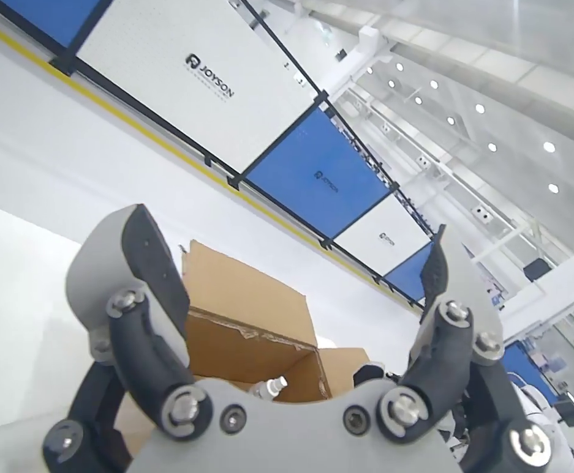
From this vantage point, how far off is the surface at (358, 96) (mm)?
approximately 6852 mm
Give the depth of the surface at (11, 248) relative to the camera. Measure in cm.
approximately 43.0 cm
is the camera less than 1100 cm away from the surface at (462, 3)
yes
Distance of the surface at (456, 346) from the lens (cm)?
approximately 7.7 cm
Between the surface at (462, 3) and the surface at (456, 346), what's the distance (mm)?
approximately 8862 mm
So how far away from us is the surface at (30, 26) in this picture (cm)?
approximately 164.7 cm
